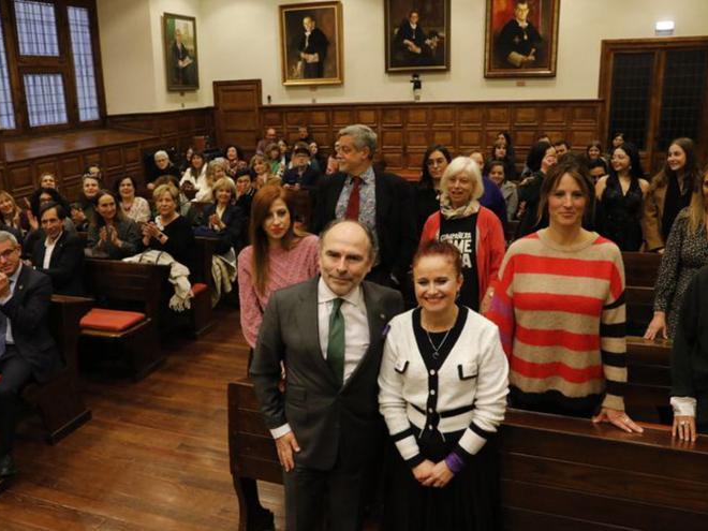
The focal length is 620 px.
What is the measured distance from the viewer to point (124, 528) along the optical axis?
3.35m

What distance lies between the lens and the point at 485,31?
12.9 metres

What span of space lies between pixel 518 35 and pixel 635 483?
39.4 ft

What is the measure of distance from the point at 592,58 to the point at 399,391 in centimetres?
1216

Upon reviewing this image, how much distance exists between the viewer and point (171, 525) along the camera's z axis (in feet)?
11.1

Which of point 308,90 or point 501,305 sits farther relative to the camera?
point 308,90

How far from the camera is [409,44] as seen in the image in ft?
43.8

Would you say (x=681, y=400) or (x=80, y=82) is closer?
(x=681, y=400)

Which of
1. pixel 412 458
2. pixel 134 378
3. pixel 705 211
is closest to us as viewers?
pixel 412 458

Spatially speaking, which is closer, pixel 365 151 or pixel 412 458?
pixel 412 458

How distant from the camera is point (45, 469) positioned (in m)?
3.90

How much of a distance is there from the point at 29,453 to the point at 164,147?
9.73 meters

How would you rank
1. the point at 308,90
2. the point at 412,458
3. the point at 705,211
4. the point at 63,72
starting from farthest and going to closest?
1. the point at 308,90
2. the point at 63,72
3. the point at 705,211
4. the point at 412,458

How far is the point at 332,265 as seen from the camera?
219 cm

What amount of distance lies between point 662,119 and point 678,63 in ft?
3.44

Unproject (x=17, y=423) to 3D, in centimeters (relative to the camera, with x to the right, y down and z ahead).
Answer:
(-249, 117, 450)

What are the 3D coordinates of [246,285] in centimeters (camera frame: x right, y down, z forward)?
(-54, 10, 311)

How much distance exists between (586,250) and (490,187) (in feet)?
6.05

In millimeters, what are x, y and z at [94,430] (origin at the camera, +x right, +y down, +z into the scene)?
(-1858, 1185, 4383)

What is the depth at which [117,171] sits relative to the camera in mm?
11646

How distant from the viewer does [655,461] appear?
2.18 meters

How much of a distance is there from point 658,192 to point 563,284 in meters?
3.00

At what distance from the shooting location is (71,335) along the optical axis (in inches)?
174
